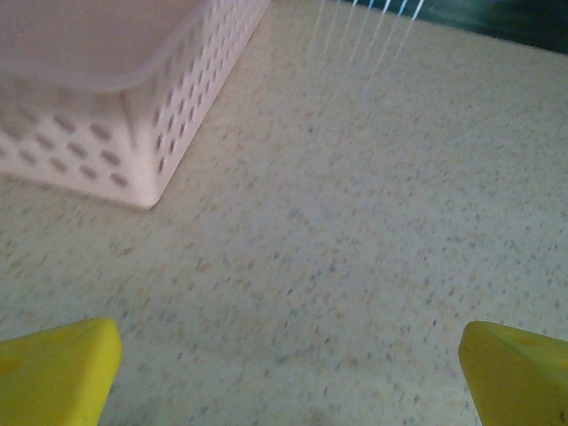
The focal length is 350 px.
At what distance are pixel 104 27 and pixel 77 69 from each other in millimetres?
63

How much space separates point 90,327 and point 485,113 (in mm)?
339

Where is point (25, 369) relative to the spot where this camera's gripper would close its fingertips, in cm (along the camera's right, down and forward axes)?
(-5.0, -0.5, -2.9)

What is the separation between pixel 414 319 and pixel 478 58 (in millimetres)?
335

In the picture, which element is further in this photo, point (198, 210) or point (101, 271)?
point (198, 210)

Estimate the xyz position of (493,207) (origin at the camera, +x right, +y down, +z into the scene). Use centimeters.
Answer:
(14.2, -0.4, 23.3)

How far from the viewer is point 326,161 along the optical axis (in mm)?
231

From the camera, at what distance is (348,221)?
20.3 cm

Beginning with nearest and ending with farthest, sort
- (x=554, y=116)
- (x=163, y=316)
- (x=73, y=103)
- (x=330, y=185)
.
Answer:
1. (x=73, y=103)
2. (x=163, y=316)
3. (x=330, y=185)
4. (x=554, y=116)

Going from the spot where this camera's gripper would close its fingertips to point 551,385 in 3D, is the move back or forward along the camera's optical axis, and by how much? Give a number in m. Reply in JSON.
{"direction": "back", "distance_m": 0.030}

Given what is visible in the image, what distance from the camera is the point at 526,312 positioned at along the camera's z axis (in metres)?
0.19

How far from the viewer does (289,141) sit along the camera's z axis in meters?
0.24

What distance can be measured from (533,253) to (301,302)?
0.16 metres

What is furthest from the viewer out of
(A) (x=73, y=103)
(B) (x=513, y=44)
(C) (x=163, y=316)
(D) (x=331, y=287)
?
(B) (x=513, y=44)

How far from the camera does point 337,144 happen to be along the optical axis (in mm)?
243

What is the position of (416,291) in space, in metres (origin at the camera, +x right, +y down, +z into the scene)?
(0.070, 0.042, 0.183)

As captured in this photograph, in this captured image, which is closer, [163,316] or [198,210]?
[163,316]

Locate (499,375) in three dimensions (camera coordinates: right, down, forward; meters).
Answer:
(0.049, 0.037, 0.078)

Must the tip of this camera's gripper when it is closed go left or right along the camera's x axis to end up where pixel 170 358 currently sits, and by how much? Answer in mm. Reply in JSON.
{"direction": "left", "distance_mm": 48}

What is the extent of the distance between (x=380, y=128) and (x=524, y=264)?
133 mm

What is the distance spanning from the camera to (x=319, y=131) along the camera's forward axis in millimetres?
248

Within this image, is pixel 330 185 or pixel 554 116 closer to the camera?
pixel 330 185

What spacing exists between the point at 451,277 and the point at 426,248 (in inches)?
0.82

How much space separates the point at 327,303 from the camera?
0.556 feet

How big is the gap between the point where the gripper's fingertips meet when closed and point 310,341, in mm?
70

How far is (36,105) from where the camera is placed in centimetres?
13.2

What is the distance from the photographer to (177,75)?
15.8cm
